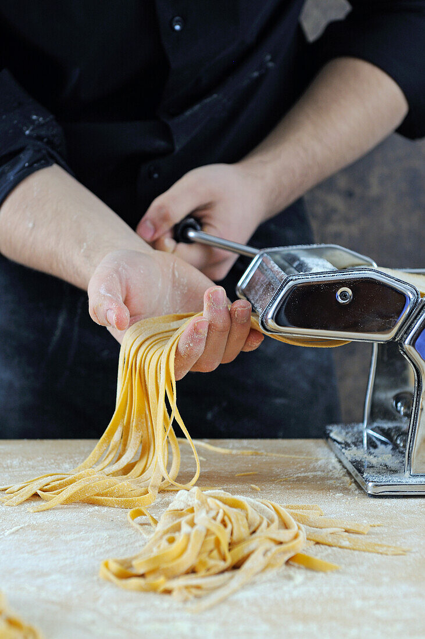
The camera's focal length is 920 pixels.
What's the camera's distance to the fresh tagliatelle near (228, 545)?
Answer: About 74.1 centimetres
